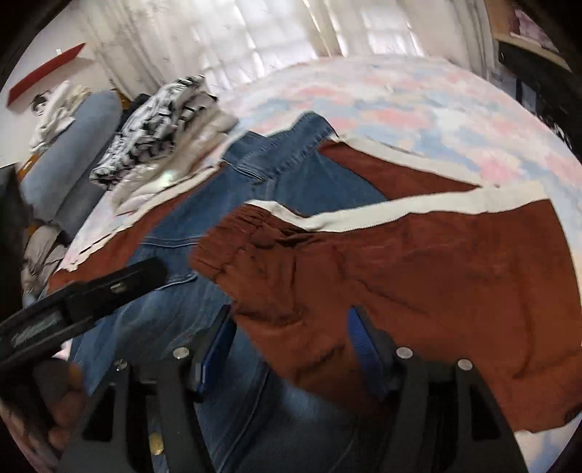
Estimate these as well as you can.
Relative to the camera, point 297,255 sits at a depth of 0.178 m.
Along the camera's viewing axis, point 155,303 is 0.211 m out.
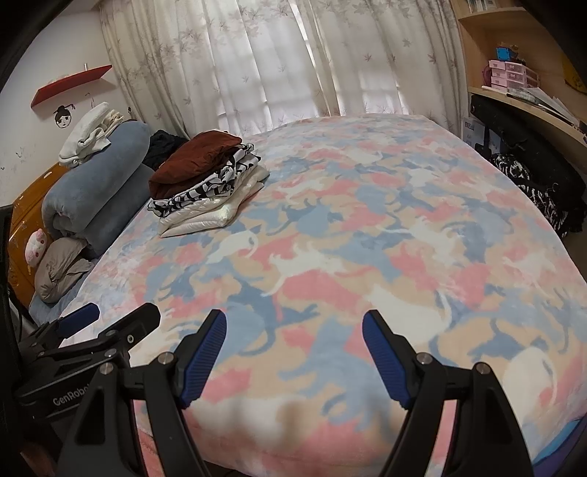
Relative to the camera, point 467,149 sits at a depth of 0.576 m.
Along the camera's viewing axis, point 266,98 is 1.197 m out.
